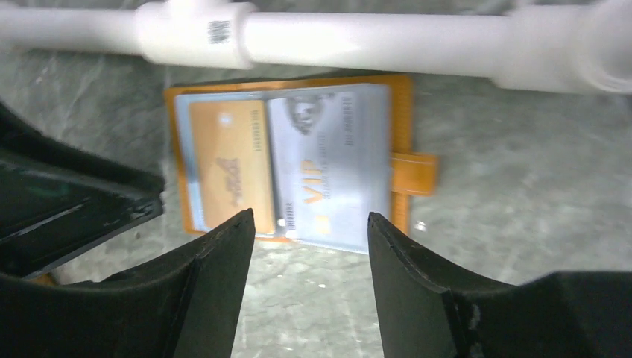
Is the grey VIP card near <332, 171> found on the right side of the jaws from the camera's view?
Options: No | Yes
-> Yes
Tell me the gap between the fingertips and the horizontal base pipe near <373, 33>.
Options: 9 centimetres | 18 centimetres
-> 9 centimetres
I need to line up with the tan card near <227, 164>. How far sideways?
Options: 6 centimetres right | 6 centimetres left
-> 6 centimetres left
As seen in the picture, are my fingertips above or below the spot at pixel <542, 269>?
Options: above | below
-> above
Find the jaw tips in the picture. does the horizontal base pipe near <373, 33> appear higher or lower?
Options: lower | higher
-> higher
